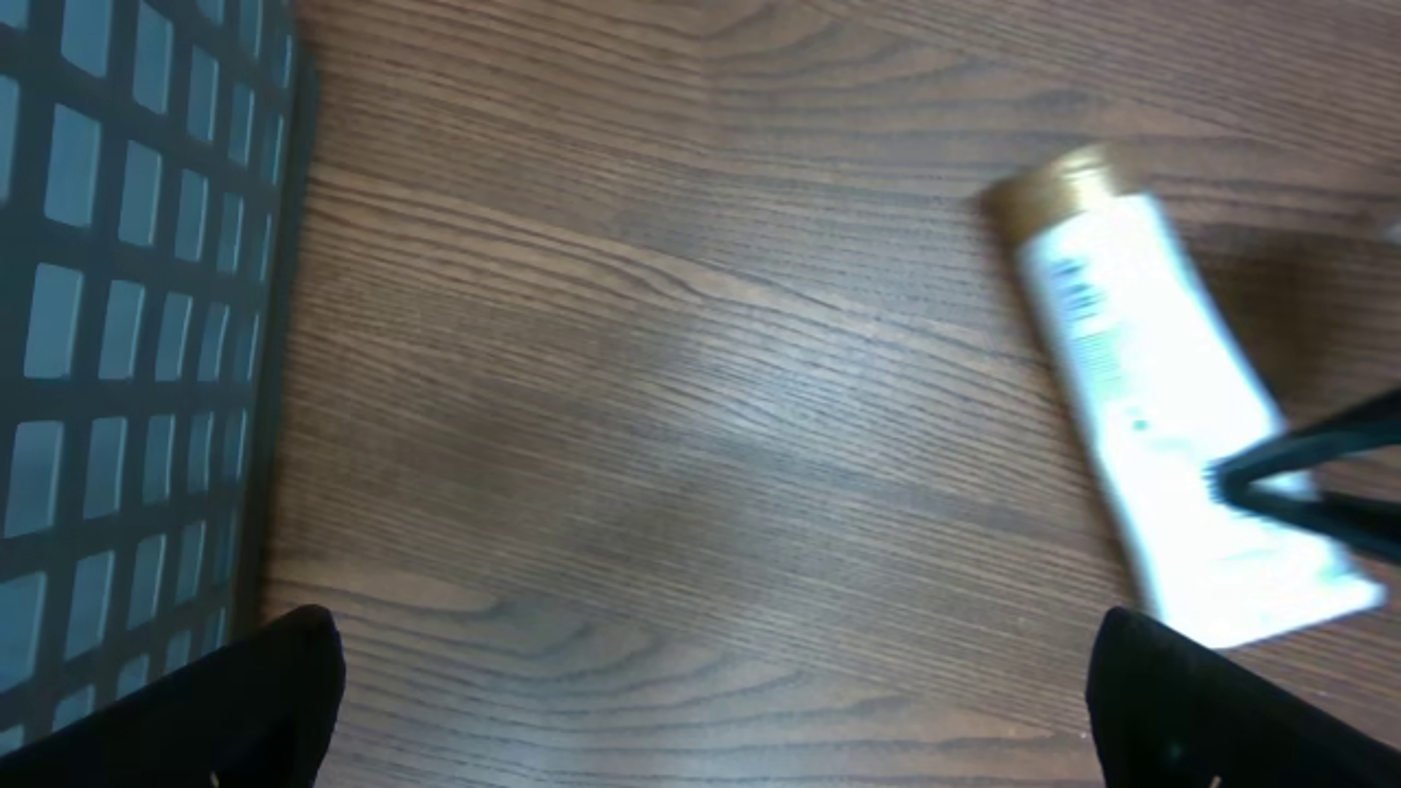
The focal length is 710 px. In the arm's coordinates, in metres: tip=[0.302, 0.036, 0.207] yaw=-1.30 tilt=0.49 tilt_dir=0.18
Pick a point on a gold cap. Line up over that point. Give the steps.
Gold cap: pixel (1082, 178)
Going straight down, the gripper lands at: (676, 488)
Offset right in the picture ≈ 0.171 m
Offset up in the picture ≈ 0.134 m
Picture right, in the arm's axes = (cos(yaw), sin(yaw)) = (cos(-1.30), sin(-1.30)) = (0.267, -0.964)
Picture up, in the arm's axes = (-sin(yaw), cos(yaw)) = (0.964, 0.267)
Move = offset right × picture right + offset up × picture up = 0.171 × (0.267, -0.964) + 0.134 × (0.964, 0.267) = (0.175, -0.129) m
Target = tip + move = (0.302, 0.036) + (0.175, -0.129) = (0.477, -0.093) m
Length of the move = √(0.175² + (-0.129)²) = 0.217 m
Lined up already (within 0.02 m)? 0.217 ≥ 0.02, so no
